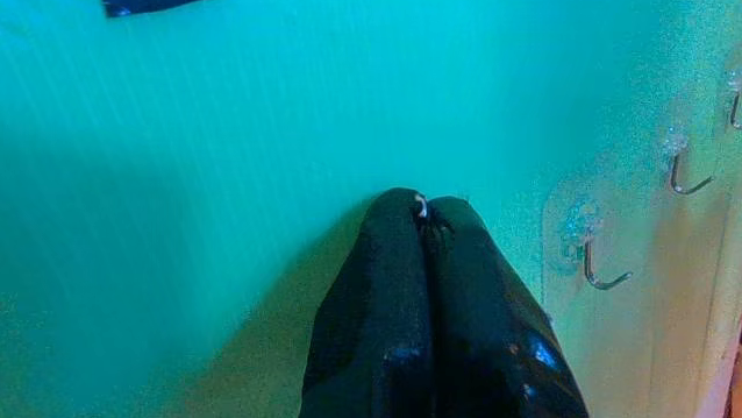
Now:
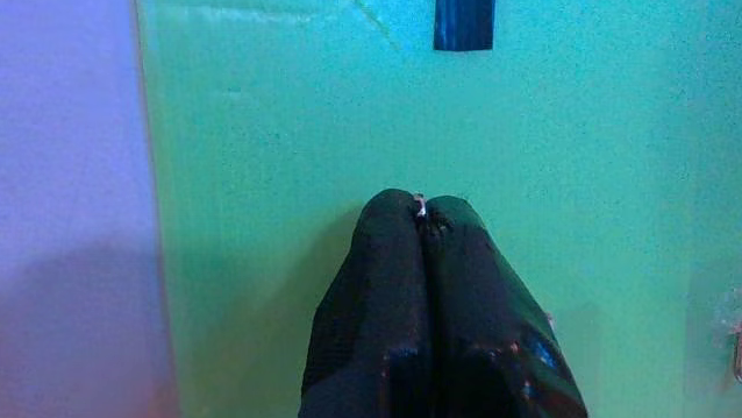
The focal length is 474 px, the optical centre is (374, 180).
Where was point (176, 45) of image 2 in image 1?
out of view
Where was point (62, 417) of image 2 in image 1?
out of view
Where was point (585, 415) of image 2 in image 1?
on the gripper
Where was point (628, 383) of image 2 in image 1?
hidden
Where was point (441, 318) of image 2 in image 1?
on the gripper
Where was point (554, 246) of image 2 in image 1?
hidden
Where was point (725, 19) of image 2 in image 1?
out of view
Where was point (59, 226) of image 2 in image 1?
out of view
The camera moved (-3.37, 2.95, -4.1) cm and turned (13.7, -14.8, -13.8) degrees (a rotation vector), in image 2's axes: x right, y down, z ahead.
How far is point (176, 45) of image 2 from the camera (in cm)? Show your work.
In image 1: out of view, so can't triangulate
Depth: about 8.9 cm
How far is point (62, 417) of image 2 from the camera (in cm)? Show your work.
In image 1: out of view, so can't triangulate
Depth: about 9.6 cm
